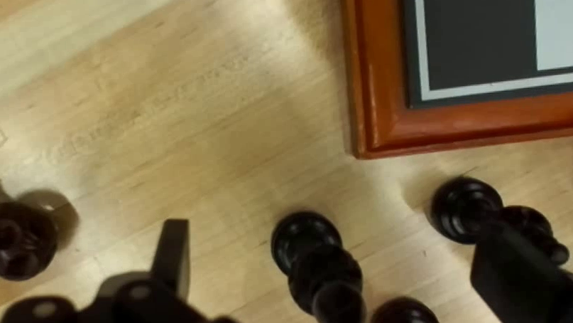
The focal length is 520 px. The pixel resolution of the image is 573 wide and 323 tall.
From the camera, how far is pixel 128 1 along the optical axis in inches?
8.47

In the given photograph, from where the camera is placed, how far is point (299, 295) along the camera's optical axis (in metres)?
0.178

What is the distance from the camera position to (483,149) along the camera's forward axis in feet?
0.775

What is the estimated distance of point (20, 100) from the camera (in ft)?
0.707

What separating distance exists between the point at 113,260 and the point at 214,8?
0.392 feet

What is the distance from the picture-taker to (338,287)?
0.161 meters

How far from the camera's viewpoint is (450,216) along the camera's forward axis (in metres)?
0.227

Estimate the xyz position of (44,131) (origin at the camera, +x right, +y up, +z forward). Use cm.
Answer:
(-10.5, 1.3, 21.8)

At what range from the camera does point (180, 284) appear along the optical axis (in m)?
0.125

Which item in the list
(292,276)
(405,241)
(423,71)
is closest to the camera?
(292,276)

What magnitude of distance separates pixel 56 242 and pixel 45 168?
0.109 feet

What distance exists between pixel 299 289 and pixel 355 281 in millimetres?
19

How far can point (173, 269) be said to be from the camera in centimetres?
12.2

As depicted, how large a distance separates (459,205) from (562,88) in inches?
2.36

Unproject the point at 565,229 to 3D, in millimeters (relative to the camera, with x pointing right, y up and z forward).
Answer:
(124, -31, 244)

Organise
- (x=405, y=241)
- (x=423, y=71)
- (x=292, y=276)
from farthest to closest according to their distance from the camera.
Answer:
(x=405, y=241) > (x=423, y=71) > (x=292, y=276)

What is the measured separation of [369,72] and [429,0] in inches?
1.35

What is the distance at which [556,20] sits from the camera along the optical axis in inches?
8.41

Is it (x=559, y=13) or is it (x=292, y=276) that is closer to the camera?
(x=292, y=276)

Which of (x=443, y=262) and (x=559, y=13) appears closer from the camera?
(x=559, y=13)

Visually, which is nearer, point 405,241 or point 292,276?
point 292,276

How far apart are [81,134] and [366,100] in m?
0.122

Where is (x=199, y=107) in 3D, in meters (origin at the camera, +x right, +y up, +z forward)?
(-0.038, 0.023, 0.224)
